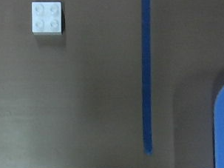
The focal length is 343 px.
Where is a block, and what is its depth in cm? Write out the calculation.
Location: (49, 18)
Edge pixels: (47, 2), (47, 34)
Size in pixels = 34 − 2 = 32 px
Actual size ≈ 3.4 cm
Depth = focal length × actual size / size in pixels = 343 × 3.4 / 32 = 36.4 cm
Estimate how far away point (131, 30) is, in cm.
39.8
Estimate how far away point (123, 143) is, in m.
0.409
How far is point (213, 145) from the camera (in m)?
0.374
